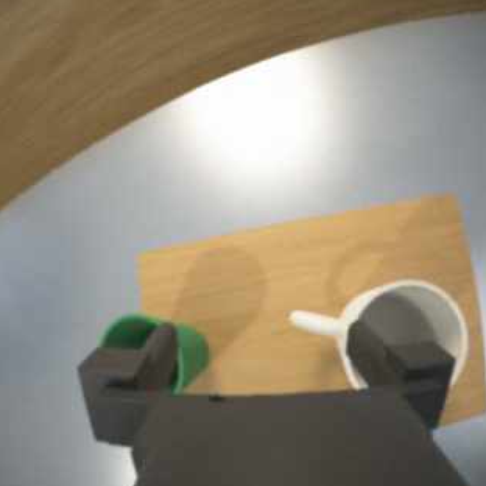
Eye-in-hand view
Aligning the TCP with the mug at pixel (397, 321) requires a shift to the right.
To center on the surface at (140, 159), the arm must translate left.
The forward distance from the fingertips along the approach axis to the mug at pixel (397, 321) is 10.0cm.
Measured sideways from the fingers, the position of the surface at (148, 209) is 11.0cm to the left.
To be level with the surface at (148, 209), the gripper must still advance 19.7cm.
